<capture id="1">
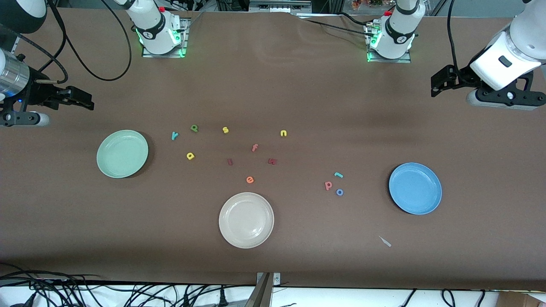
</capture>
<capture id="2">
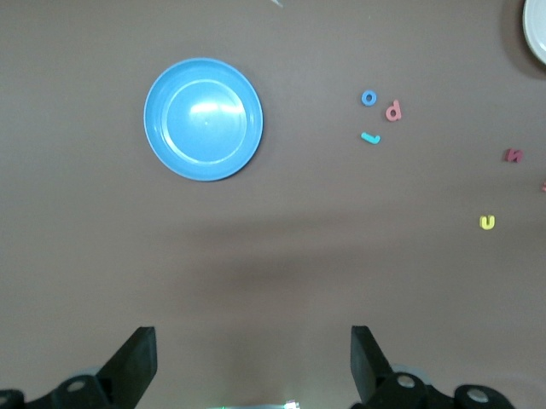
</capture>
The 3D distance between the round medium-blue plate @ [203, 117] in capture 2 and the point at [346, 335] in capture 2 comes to forty-nine centimetres.
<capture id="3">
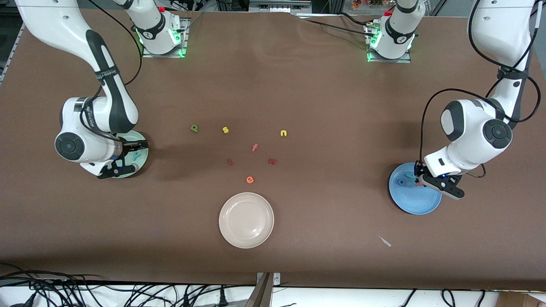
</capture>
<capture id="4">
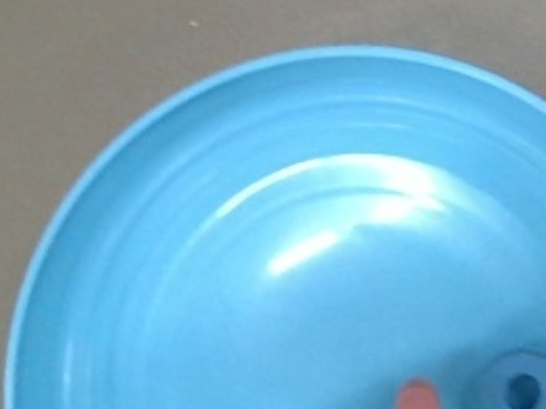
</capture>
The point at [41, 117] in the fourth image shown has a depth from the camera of twenty-seven centimetres.
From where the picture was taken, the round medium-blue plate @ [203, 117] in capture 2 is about fifty-seven centimetres away.
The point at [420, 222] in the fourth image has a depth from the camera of twenty-four centimetres.
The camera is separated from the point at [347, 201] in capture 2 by sixty centimetres.
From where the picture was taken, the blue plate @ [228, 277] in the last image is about twenty-five centimetres away.
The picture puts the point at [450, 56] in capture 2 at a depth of fifty-six centimetres.
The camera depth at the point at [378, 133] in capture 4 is twenty-four centimetres.
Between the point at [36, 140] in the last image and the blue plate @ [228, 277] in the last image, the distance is eight centimetres.
